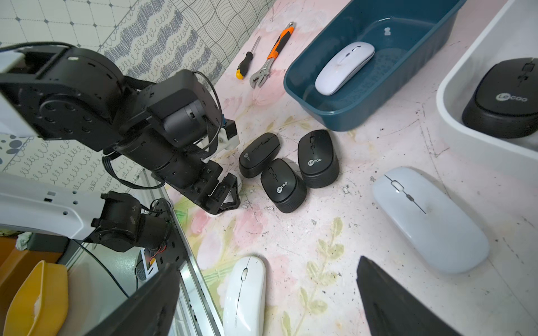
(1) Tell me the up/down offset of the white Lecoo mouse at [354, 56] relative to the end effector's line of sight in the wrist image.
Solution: 0.098 m up relative to the gripper axis.
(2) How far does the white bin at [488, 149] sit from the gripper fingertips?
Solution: About 0.231 m straight-line.
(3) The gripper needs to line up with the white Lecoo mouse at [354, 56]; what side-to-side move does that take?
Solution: Around 0.150 m right.
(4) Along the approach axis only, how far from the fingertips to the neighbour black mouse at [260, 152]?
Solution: 0.266 m forward.
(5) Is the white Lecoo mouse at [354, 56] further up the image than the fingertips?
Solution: Yes.
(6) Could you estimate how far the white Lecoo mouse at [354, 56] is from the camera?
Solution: Its depth is about 0.327 m.
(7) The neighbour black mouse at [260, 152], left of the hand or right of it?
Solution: The neighbour black mouse at [260, 152]? left.
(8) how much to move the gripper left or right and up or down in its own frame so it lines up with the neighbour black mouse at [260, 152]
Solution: Shift 0.013 m left and 0.052 m down.
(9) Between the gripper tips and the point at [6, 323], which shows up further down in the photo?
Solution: In the photo, the point at [6, 323] appears further down.
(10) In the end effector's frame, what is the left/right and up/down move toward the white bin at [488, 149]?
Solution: It's 0.206 m right and 0.021 m up.
